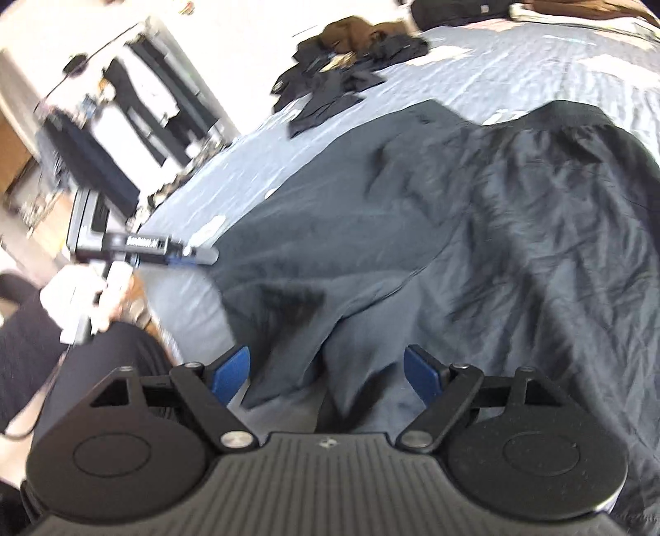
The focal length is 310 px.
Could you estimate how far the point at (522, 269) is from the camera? Close to 6.9 inches.
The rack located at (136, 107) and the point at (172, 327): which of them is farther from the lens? Looks like the rack located at (136, 107).
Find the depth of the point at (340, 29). Maybe 39.8 inches.
